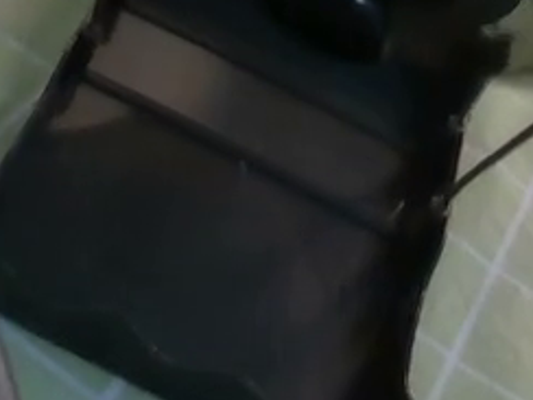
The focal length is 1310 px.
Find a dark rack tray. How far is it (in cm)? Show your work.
Pixel: (208, 213)
Edges: (52, 76), (422, 292)
Size in the image = sqrt((422 - 52)^2 + (292 - 76)^2) = 428 px
Real size: about 15.3 cm
Distance = focal length * real size / size in the image = 1310 * 15.3 / 428 = 46.8 cm
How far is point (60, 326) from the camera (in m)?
0.409
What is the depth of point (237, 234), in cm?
45.5
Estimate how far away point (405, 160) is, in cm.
50.8
